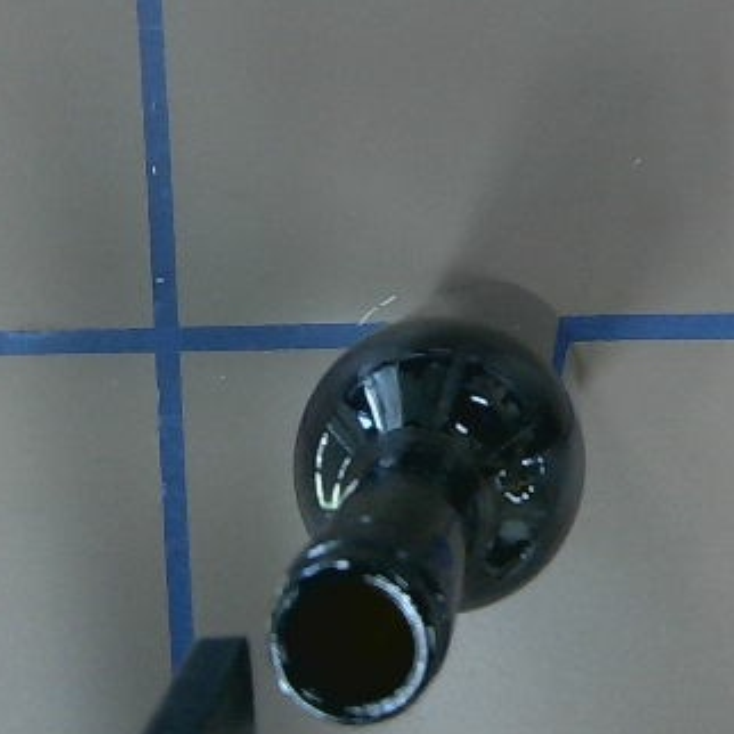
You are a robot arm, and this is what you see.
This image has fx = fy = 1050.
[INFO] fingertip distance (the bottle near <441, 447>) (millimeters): 76
